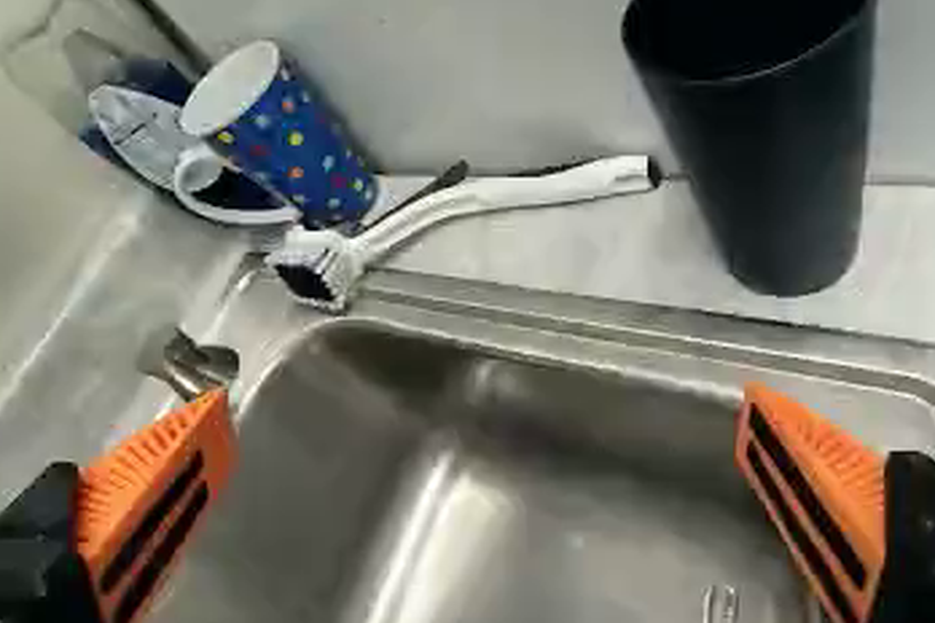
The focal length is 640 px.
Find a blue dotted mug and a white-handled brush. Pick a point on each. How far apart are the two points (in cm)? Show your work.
Blue dotted mug: at (253, 108), depth ≈ 43.3 cm
White-handled brush: at (321, 264), depth ≈ 46.0 cm
Offset across the image ≈ 11.3 cm
Depth offset = 46.0 - 43.3 = 2.7 cm
Distance = sqrt(offset across the image^2 + depth offset^2) = sqrt(11.3^2 + 2.7^2) = 11.6 cm
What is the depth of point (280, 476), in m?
0.506
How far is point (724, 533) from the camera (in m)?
0.467
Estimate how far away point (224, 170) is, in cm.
52.8
